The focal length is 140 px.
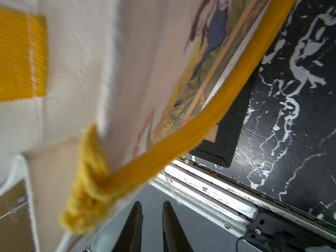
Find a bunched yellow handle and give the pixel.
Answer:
(88, 196)

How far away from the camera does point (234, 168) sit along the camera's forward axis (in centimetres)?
26.1

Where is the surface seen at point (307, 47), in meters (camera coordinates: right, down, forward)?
(0.170, -0.090, 0.196)

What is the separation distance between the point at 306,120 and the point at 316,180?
82 mm

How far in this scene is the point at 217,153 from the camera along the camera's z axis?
265 mm

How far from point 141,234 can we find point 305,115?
25.1 centimetres

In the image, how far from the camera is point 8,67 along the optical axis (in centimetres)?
7.2

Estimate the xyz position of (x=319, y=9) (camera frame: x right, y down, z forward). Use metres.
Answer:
(0.173, -0.126, 0.185)

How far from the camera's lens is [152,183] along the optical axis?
34.0 centimetres

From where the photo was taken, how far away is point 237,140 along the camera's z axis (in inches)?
9.79

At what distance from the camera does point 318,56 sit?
0.636ft

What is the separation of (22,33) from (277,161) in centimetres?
31.2

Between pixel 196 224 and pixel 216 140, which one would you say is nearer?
pixel 216 140

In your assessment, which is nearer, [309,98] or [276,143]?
[309,98]

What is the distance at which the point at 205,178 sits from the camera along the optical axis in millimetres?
287

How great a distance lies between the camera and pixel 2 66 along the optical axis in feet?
0.23

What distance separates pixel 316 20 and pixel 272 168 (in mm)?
185

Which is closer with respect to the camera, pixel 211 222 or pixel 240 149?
pixel 240 149
